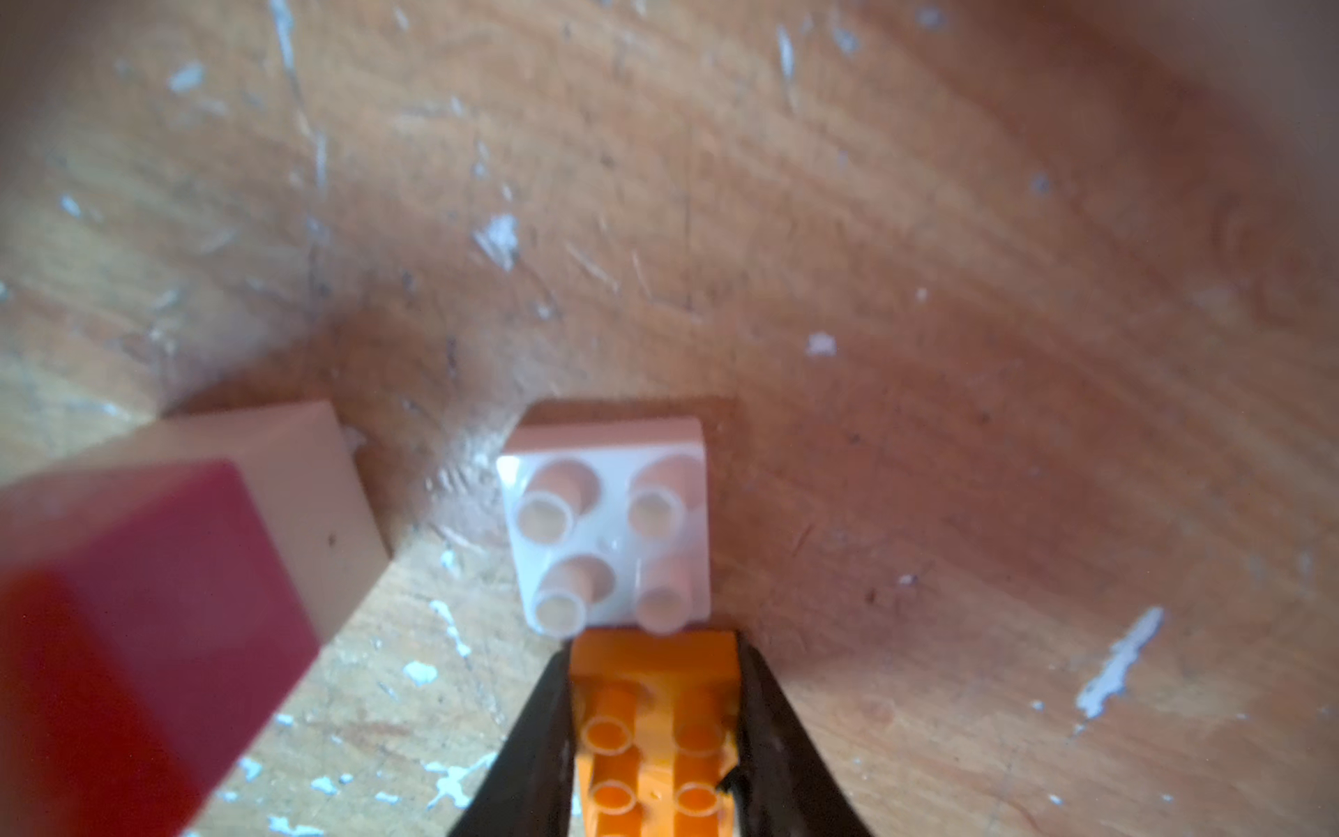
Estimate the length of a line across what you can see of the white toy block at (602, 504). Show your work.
True size ≈ 3.6 cm
Endpoints: (598, 424), (610, 625)
Apparent size = sqrt((610 - 598)^2 + (625 - 424)^2) = 201 px
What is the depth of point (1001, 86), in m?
0.06
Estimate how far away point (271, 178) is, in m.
0.07
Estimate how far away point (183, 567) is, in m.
0.05
